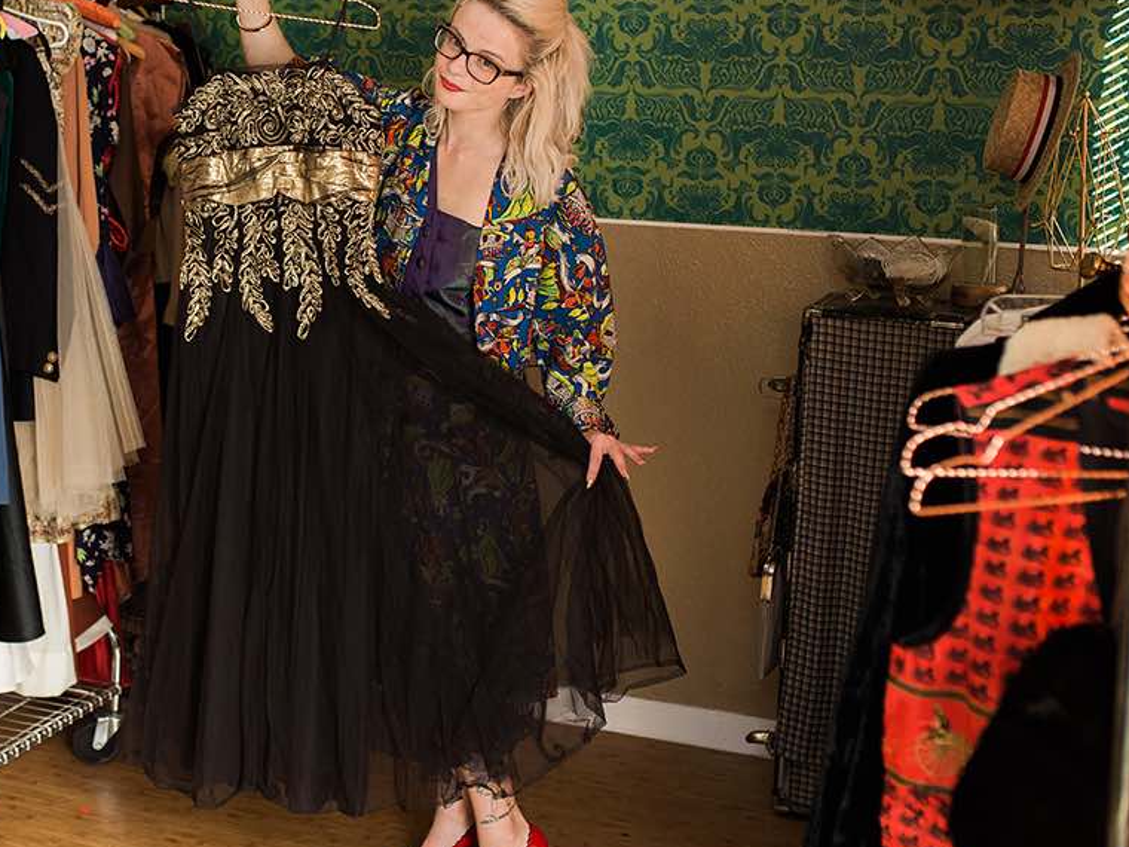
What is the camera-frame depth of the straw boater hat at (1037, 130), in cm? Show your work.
Edges: (1078, 56), (1018, 201)
Physical size across the view ≈ 27.2 cm
Size in pixels = √((1078 − 1018)² + (201 − 56)²) = 157 px
Focal length ≈ 1660 px
Depth = focal length × physical size ÷ size in pixels = 1660 × 27.2 ÷ 157 = 287.6 cm
